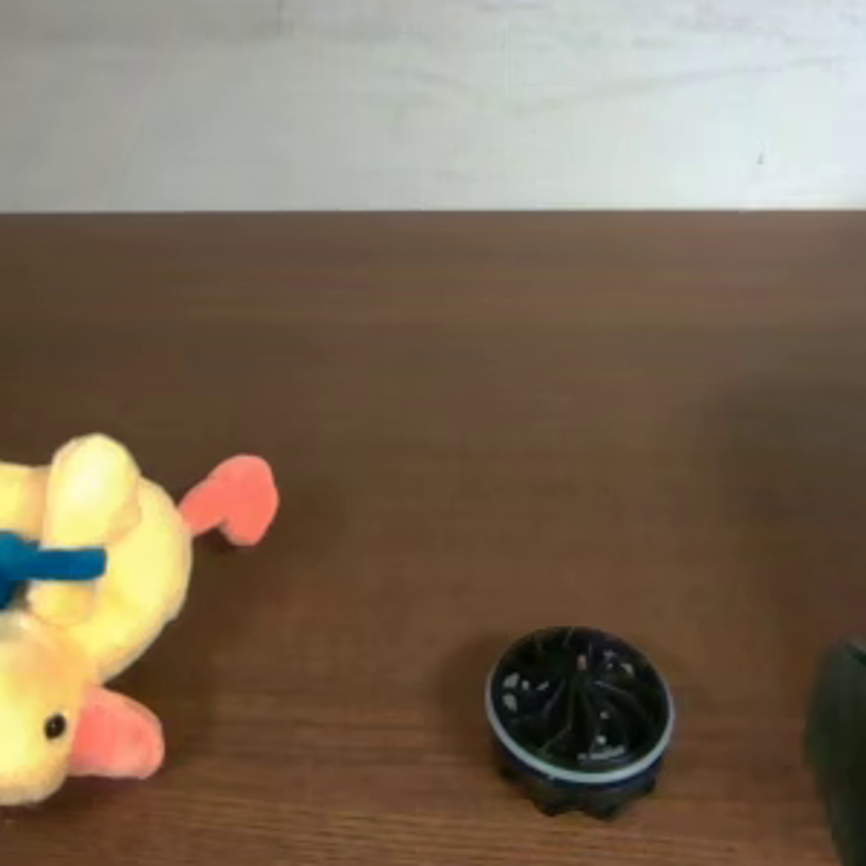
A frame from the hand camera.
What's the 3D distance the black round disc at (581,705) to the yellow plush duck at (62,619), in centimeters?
It comes to 15.0 cm.
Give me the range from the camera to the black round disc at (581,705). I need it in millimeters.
264 mm from the camera.
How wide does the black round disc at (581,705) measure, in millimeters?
That'd be about 51 mm.
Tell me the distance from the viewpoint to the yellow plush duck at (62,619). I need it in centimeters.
That's 26.9 cm.
